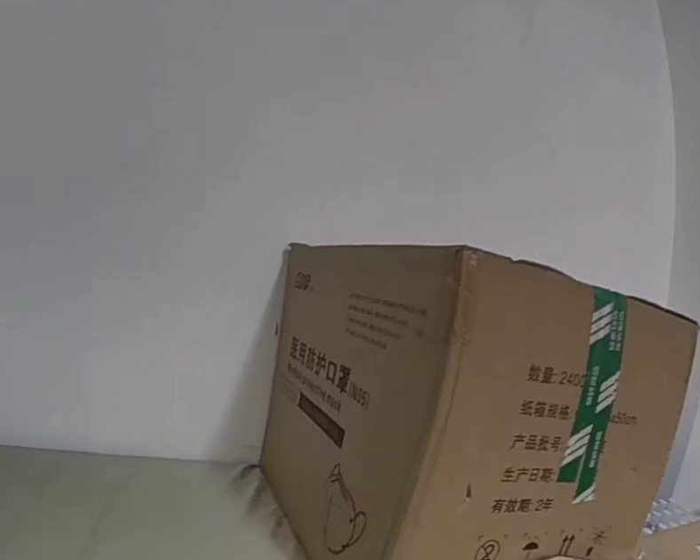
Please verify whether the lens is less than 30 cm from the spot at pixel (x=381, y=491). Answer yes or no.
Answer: No
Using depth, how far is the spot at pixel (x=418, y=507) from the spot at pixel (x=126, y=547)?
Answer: I'd say 0.431 m.
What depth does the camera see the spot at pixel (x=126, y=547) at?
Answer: 0.616 m.
